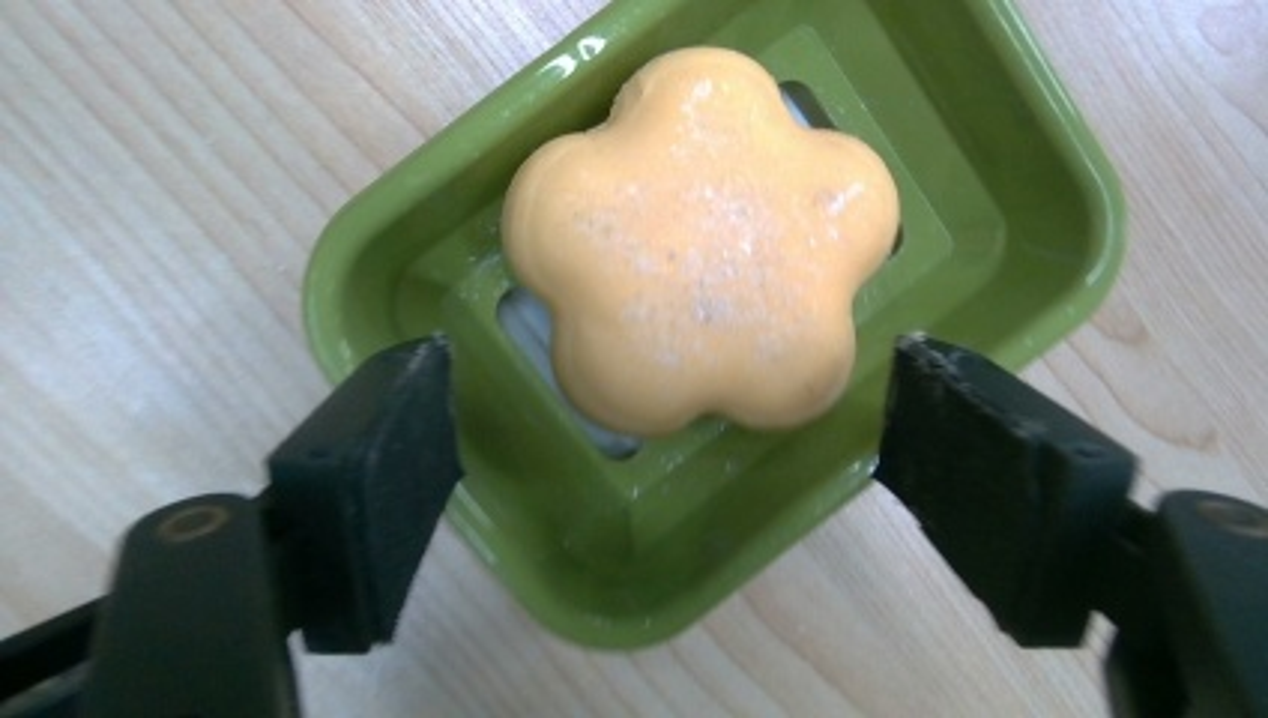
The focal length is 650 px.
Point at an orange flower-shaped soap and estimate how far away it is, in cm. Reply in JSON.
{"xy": [698, 237], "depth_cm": 7.9}
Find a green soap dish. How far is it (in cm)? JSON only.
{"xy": [1033, 180], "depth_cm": 11.3}
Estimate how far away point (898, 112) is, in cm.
12.1
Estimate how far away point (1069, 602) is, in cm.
6.8
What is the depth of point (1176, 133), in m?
0.150
